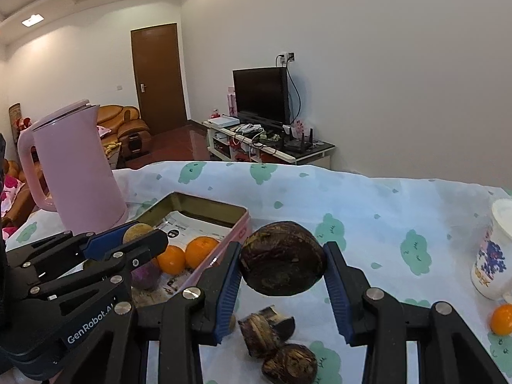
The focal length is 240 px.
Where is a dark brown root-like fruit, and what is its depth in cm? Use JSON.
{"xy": [282, 259], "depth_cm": 9.6}
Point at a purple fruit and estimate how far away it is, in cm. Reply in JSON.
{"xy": [145, 276], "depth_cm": 22.2}
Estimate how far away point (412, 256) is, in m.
0.27
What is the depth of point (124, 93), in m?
3.27
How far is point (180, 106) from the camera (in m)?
4.00
